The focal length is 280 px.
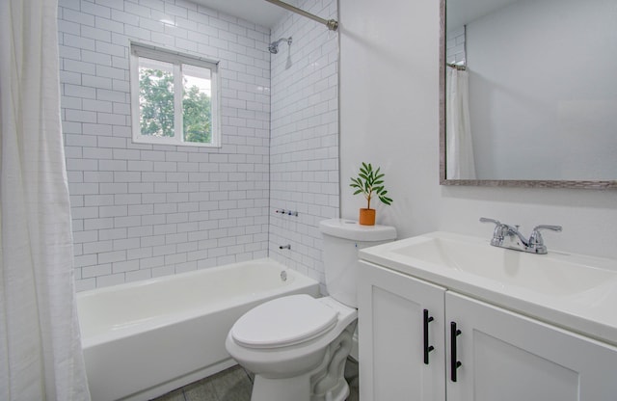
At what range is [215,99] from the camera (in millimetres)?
2623

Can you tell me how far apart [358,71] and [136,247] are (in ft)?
6.95

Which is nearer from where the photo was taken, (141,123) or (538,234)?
(538,234)

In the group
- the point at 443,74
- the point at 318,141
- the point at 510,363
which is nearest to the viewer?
the point at 510,363

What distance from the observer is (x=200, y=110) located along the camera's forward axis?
258 centimetres

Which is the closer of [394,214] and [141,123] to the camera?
[394,214]

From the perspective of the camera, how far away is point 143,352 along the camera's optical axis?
152cm

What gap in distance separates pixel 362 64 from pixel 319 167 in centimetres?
76

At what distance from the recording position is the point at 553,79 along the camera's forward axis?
1.03 metres

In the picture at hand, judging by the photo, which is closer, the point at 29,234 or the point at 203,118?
the point at 29,234

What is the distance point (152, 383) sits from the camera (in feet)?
5.10

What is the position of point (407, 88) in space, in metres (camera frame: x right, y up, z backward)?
(0.54, 0.61, -1.53)

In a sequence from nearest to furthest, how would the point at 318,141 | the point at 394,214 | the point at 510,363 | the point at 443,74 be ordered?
the point at 510,363 < the point at 443,74 < the point at 394,214 < the point at 318,141

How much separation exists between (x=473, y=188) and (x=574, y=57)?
0.56m

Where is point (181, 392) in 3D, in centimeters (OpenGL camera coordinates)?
(-73, -111, -164)

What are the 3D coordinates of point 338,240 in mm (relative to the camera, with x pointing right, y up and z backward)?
(171, -225, -1591)

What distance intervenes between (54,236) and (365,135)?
163 cm

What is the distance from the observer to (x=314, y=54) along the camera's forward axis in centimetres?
220

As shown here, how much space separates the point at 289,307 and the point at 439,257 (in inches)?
30.9

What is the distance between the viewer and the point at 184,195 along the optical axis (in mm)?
2434

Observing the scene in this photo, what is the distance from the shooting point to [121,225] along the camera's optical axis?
2191 mm

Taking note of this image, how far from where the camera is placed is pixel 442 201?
1.38 m

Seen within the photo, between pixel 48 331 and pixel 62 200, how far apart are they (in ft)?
1.74
